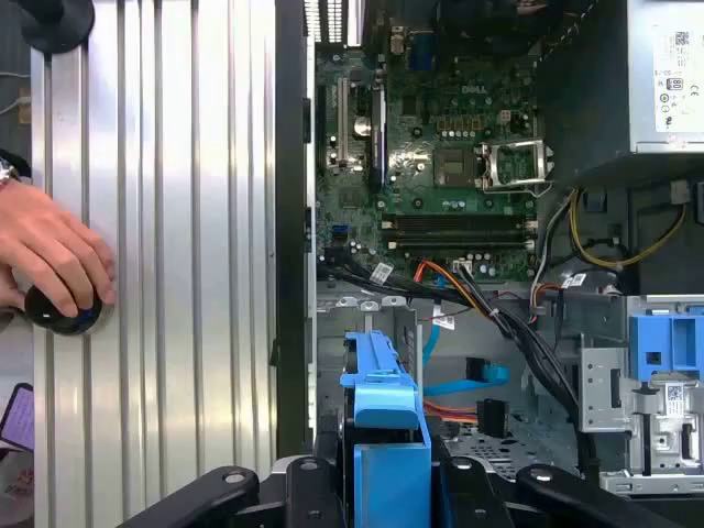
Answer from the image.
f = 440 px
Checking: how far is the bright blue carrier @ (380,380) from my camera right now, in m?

0.139

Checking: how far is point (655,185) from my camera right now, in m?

0.424

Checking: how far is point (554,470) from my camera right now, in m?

0.110

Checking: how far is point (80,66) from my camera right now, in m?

0.471

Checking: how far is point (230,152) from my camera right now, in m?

0.475

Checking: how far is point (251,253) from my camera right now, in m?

0.474

